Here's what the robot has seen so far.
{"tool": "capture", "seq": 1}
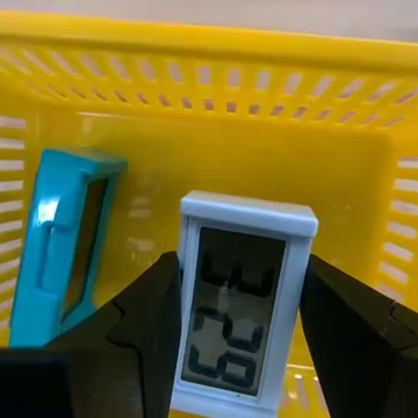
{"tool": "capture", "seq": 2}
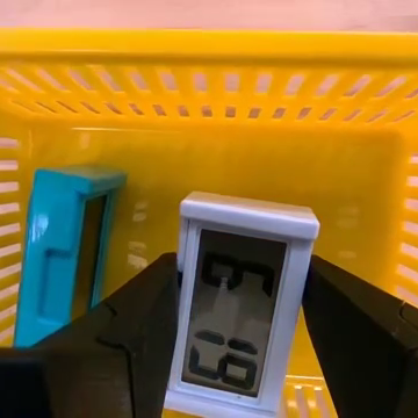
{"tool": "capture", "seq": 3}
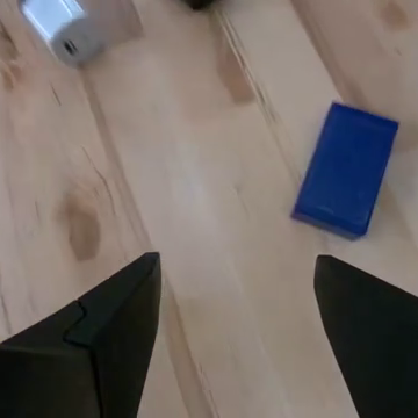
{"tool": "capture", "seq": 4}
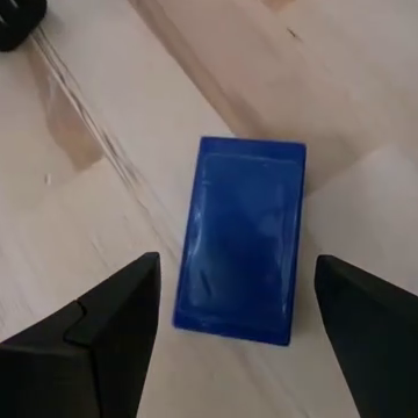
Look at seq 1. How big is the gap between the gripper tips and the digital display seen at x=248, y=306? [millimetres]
It measures 13mm.

